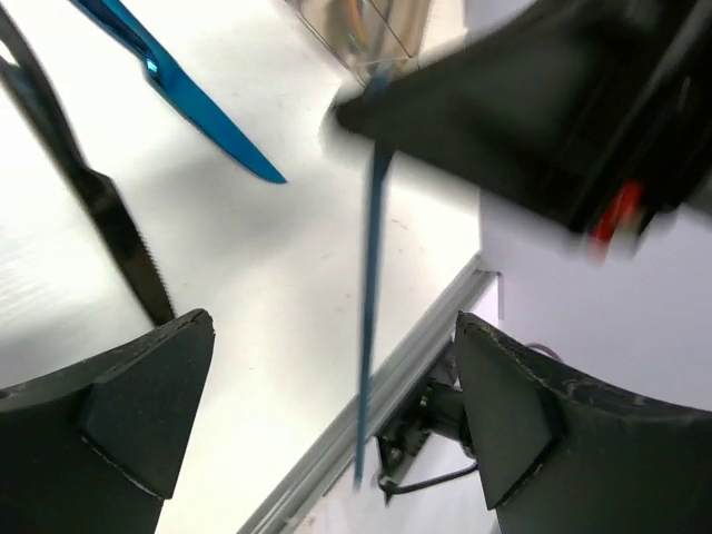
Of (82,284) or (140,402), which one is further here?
(82,284)

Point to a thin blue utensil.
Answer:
(372, 278)

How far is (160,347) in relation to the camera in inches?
4.29

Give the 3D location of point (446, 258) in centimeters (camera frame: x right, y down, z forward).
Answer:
(13.2, -1.7, 58.4)

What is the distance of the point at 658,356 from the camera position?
65.8cm

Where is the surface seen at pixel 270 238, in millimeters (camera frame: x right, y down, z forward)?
(-57, -24, 323)

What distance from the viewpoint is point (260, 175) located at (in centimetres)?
30.4

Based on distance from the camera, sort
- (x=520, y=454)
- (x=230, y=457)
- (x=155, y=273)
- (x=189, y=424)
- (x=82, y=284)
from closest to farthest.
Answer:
(x=520, y=454) → (x=189, y=424) → (x=82, y=284) → (x=155, y=273) → (x=230, y=457)

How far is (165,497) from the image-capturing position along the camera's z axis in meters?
0.113

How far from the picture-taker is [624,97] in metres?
0.128

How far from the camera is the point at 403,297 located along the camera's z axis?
0.500 meters

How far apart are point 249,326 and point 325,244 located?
0.101 metres

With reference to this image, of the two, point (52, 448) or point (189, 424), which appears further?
point (189, 424)

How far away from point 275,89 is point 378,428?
0.357 metres

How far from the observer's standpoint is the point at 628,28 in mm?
128

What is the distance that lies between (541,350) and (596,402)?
0.775 metres

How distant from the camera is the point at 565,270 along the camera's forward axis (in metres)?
0.685

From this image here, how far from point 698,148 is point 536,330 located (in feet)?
2.263
